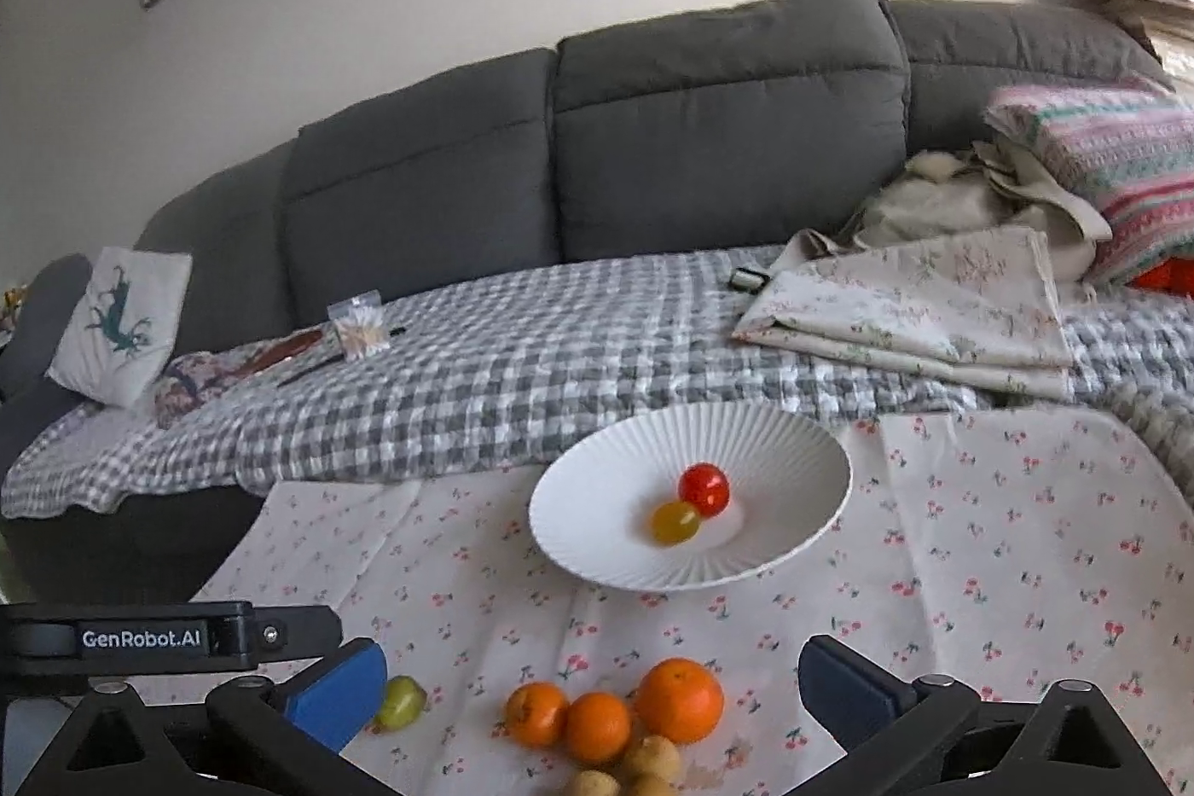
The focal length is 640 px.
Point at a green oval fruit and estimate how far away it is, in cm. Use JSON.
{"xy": [405, 698], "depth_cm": 33.6}
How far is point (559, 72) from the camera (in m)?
0.962
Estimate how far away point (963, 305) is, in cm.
51.5
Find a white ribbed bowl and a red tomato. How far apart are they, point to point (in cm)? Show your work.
White ribbed bowl: at (789, 471), depth: about 42.3 cm
Red tomato: at (704, 486), depth: about 41.7 cm
Offset across the image: about 6.2 cm
Depth offset = 42.3 - 41.7 = 0.6 cm
Straight-line distance = sqrt(offset across the image^2 + depth offset^2) = sqrt(6.2^2 + 0.6^2) = 6.2 cm
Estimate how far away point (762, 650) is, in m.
0.328
